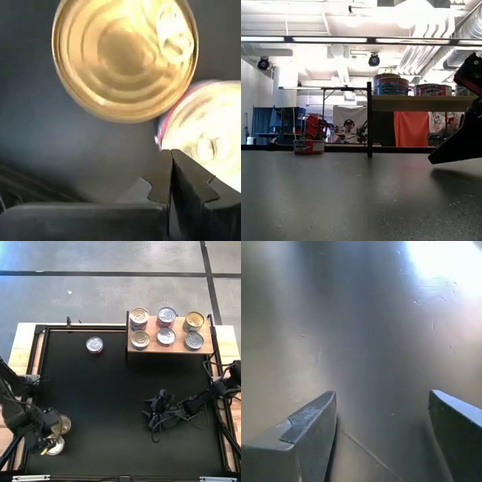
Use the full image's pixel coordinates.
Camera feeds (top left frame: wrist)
Q: Please tell me the depth of point x=13, y=82 as seen from the camera.
a. 0.11 m
b. 0.17 m
c. 0.42 m
d. 0.27 m
A: b
Q: What's the depth to point x=115, y=91?
a. 0.21 m
b. 0.06 m
c. 0.14 m
d. 0.09 m
A: c
Q: quick q: point x=136, y=196 farther from cam than point x=94, y=42?
a. No
b. Yes
A: a
Q: Need depth of point x=13, y=83 from the camera.
a. 0.17 m
b. 0.12 m
A: a
Q: Length of the straight line joining point x=44, y=34 and point x=13, y=83?
a. 0.07 m
b. 0.03 m
c. 0.02 m
d. 0.04 m
A: d
Q: Guess how far point x=44, y=34 is from the lens.
a. 0.35 m
b. 0.07 m
c. 0.03 m
d. 0.16 m
A: d
Q: From this vantage point, how far off is point x=62, y=65?
a. 0.02 m
b. 0.04 m
c. 0.07 m
d. 0.13 m
A: d
